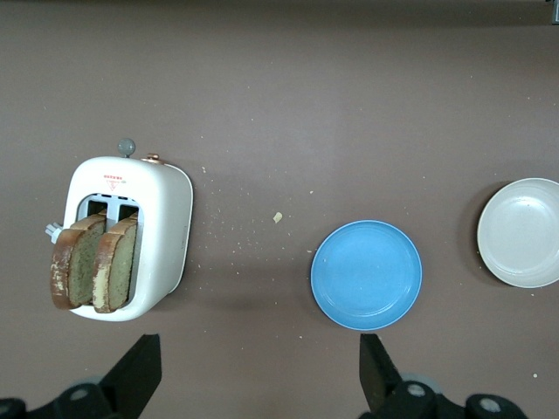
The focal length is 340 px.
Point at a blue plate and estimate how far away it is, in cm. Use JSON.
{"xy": [365, 271], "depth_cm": 61.1}
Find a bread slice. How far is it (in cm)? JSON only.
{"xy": [76, 243], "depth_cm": 38.5}
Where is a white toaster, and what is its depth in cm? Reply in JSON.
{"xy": [148, 187], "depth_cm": 44.2}
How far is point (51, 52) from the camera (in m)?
0.578
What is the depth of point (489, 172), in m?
0.610
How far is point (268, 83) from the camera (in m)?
0.591
